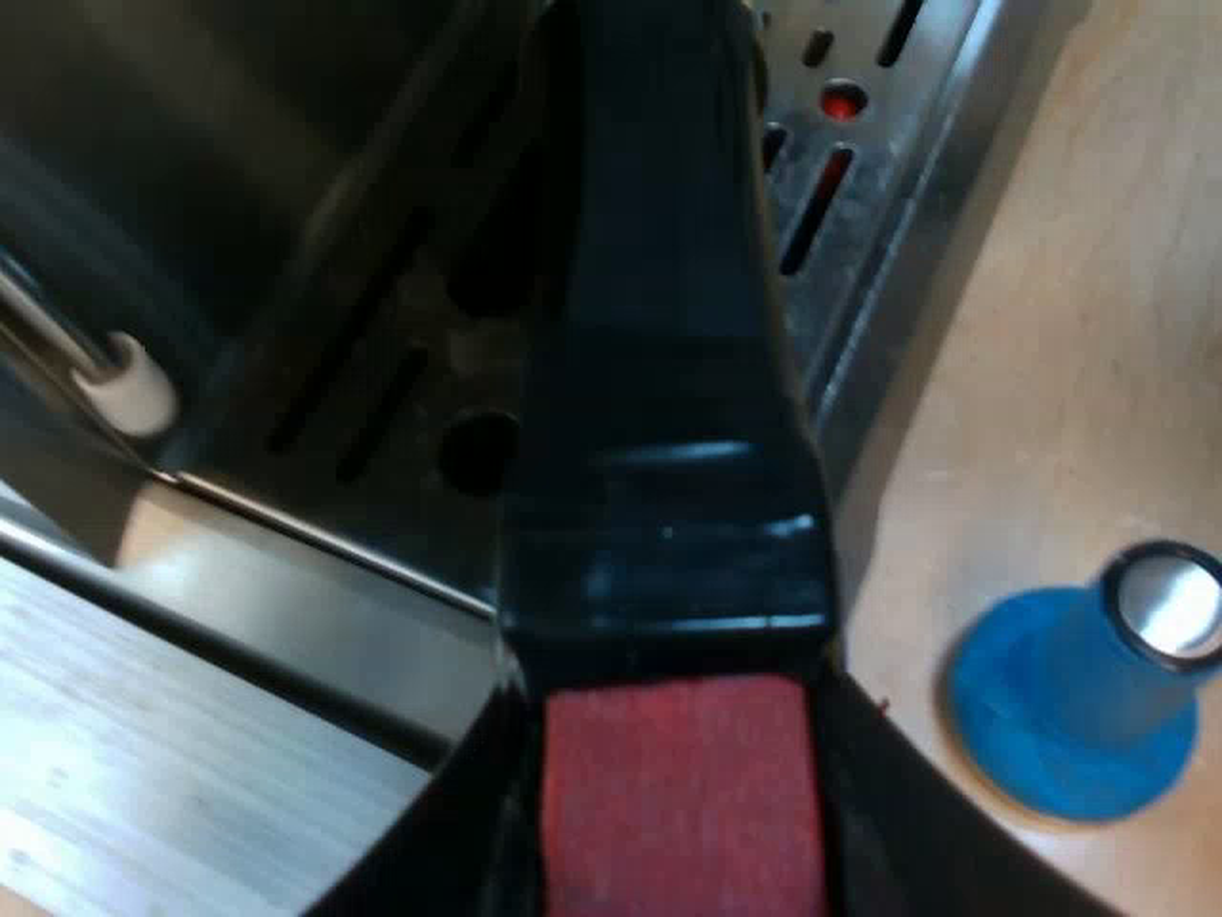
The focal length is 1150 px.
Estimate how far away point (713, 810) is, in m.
0.083
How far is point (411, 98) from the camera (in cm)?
26.8
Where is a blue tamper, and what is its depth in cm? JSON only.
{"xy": [1079, 698], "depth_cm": 21.9}
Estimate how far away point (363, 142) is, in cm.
26.0
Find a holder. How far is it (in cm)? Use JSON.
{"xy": [659, 383], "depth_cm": 9.4}
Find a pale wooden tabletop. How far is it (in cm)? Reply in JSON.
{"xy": [1070, 383], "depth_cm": 29.3}
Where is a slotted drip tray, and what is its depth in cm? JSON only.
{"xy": [879, 172], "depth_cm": 25.3}
